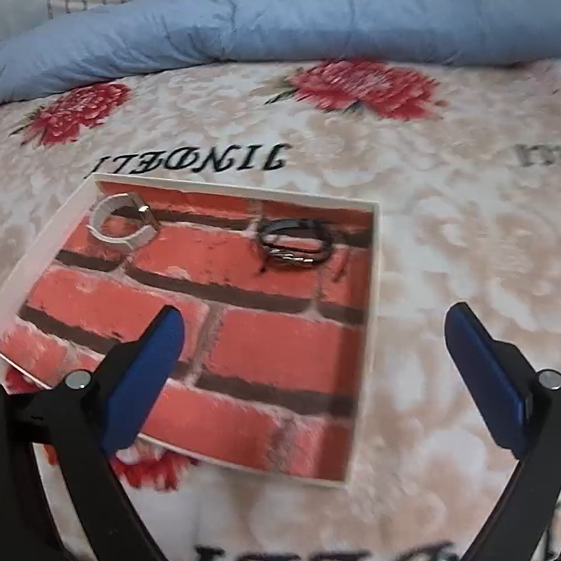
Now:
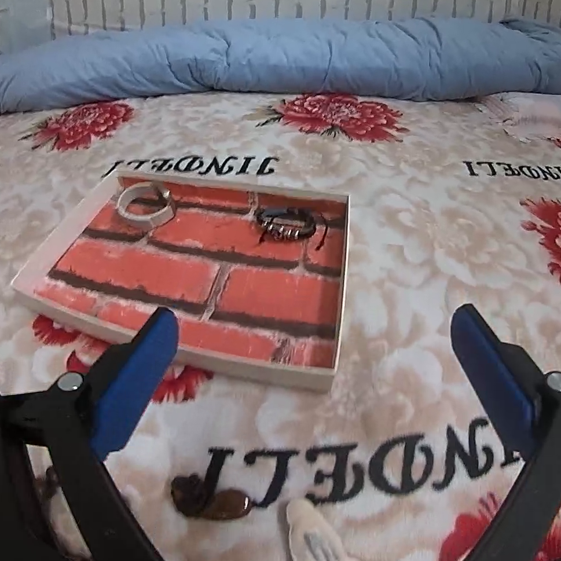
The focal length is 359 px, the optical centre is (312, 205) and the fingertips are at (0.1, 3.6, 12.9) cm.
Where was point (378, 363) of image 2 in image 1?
[408, 452]
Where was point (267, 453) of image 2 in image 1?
[262, 557]
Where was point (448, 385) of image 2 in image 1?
[490, 475]
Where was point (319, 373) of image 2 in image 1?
[331, 465]
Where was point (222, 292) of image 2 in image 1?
[212, 346]
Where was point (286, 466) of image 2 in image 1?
out of view
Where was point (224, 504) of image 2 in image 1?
out of view
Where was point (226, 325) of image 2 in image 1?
[216, 395]
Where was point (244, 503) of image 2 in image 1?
out of view
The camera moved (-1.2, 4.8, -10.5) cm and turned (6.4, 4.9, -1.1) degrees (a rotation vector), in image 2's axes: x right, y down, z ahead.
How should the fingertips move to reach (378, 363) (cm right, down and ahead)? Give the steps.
In image 1: (408, 452)
Lens distortion: too large to triangulate
Depth ≈ 27.7 cm
Right of the camera ≈ 5.5 cm
Down from the camera ≈ 13.3 cm
Offset = (right, down, depth) - fingertips = (5.5, 13.3, 27.7) - (0.1, 3.6, 12.9) = (5.4, 9.7, 14.8) cm
Between the fingers? no
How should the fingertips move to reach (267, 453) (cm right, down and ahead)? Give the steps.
In image 1: (262, 557)
Lens distortion: too large to triangulate
Depth ≈ 21.2 cm
Right of the camera ≈ -3.3 cm
Down from the camera ≈ 17.9 cm
Offset = (right, down, depth) - fingertips = (-3.3, 17.9, 21.2) - (0.1, 3.6, 12.9) = (-3.4, 14.3, 8.3) cm
Between the fingers? no
